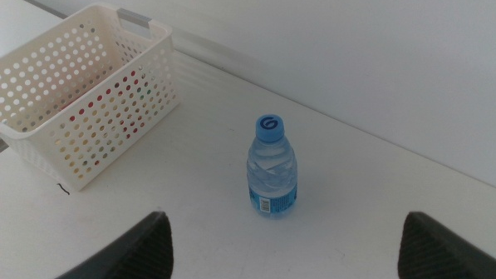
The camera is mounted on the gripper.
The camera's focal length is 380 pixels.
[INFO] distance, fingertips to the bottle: 12.3 in
